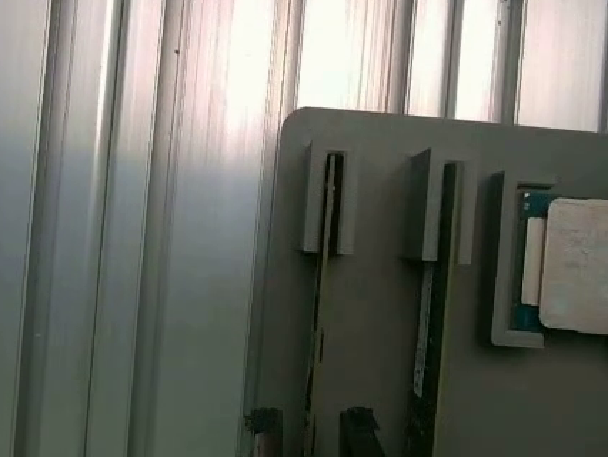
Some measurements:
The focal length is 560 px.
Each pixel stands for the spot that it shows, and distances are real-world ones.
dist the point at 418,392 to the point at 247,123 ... 10.8 centimeters
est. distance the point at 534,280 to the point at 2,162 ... 18.5 centimeters
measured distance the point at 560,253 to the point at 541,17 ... 8.7 centimeters
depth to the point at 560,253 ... 18.5 centimeters
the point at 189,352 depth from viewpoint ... 19.4 centimeters
